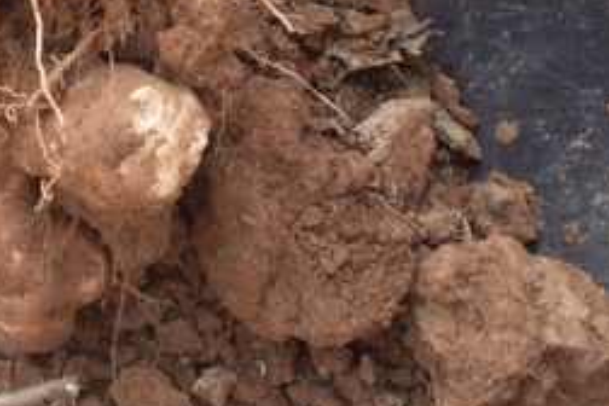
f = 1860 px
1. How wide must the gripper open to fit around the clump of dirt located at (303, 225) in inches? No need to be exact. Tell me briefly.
3 in
